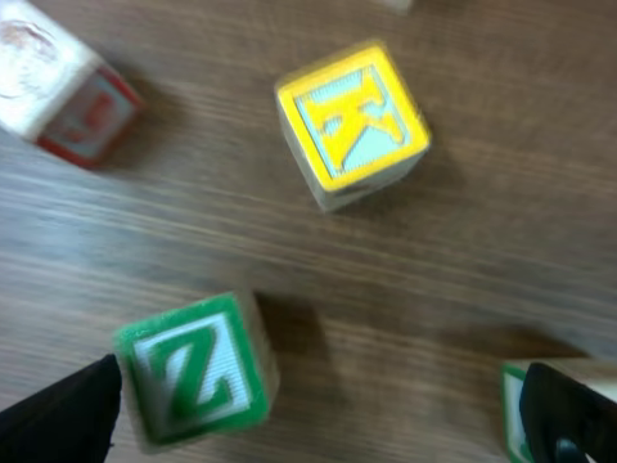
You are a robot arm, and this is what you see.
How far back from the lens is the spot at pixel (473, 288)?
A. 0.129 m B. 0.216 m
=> A. 0.129 m
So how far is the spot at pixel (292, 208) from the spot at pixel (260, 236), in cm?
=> 1.3 cm.
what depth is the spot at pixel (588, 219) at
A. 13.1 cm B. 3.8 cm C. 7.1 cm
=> A. 13.1 cm
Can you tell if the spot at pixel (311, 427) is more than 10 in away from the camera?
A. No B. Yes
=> A. No
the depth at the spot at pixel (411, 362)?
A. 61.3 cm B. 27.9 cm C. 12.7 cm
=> C. 12.7 cm
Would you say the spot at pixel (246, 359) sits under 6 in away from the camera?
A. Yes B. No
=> A. Yes
